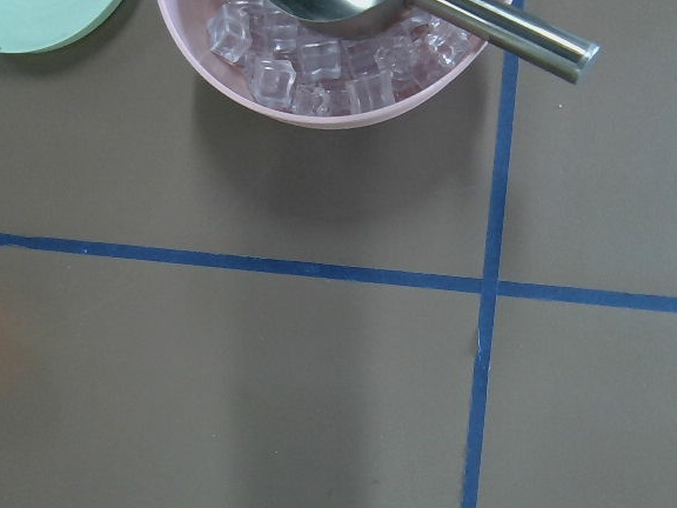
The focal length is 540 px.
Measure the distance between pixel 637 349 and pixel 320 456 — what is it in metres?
0.222

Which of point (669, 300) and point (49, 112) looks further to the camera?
point (49, 112)

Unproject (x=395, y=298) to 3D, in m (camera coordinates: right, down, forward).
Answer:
(0.039, 0.030, 0.373)

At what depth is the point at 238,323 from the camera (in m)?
0.382

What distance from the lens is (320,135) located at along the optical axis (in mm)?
383

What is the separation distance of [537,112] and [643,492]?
0.258m

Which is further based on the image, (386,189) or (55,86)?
(55,86)

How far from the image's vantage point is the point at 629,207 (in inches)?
14.29

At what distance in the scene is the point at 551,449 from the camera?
0.359m

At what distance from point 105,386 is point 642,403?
0.368m

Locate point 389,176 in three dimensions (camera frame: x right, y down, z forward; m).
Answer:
(0.035, -0.053, 0.378)

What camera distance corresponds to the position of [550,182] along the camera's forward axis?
36.8 cm

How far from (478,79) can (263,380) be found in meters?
0.255

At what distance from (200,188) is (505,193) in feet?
0.699

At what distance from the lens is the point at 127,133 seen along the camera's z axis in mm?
396

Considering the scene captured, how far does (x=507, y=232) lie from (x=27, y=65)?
1.224 feet

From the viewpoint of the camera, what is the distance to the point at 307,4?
284 mm

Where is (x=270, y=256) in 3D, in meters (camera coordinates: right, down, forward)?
(-0.048, 0.002, 0.382)

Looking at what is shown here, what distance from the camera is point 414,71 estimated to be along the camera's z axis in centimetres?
32.2

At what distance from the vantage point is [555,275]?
1.197ft

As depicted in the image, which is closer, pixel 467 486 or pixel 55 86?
pixel 467 486
